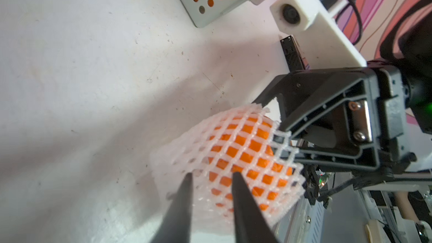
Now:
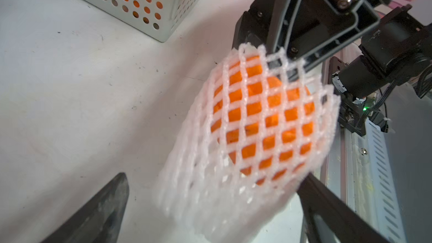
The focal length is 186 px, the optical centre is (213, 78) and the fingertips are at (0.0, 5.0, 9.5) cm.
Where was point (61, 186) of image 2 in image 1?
[46, 131]
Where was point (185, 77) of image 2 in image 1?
[204, 75]
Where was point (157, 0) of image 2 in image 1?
out of view
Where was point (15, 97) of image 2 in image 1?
out of view
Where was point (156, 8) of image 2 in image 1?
out of view
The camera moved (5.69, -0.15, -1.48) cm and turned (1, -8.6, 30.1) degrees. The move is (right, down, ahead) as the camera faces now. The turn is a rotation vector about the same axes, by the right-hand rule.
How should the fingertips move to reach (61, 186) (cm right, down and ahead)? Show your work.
In image 1: (46, 131)
Lens distortion: small
With the camera's turn undone = (46, 131) rotated by (-1, 8.6, -30.1) degrees = (132, 192)
Shift in x = 132 − 61 = 71 px
Pixels from centre = 132 − 213 = -81 px
Depth = (focal length × move right − pixels from centre × move ahead) ÷ shift = (186 × 5.69 − (-81) × (-1.48)) ÷ 71 = (1058.34 − 119.88) ÷ 71 = 938.46 ÷ 71 = 13.2 cm
Right of the camera ≈ -10.9 cm
Down from the camera ≈ 7.2 cm
From the fingertips = (right, down, depth) − fingertips = (-10.9, 7.2, 13.2) − (0.0, 5.0, 9.5) = (-10.9, 2.2, 3.7) cm
Between the fingers? no
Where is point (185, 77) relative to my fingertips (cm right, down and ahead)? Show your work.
In image 1: (204, 75)
Lens distortion: small
With the camera's turn undone = (204, 75) rotated by (-1, 8.6, -30.1) degrees = (231, 76)
Shift in x = 231 − 185 = 46 px
Pixels from centre = 231 − 213 = 18 px
Depth = (focal length × move right − pixels from centre × move ahead) ÷ shift = (186 × 5.69 − 18 × (-1.48)) ÷ 46 = (1058.34 − (-26.64)) ÷ 46 = 1084.98 ÷ 46 = 23.6 cm
Right of the camera = (x − centre x) × depth ÷ focal length = (185 − 213) × 23.6 ÷ 186 = -3.6 cm
Down from the camera = (y − centre y) × depth ÷ focal length = (77 − 78) × 23.6 ÷ 186 = -0.1 cm
From the fingertips = (right, down, depth) − fingertips = (-3.6, -0.1, 23.6) − (0.0, 5.0, 9.5) = (-3.6, -5.1, 14.1) cm
Between the fingers? no
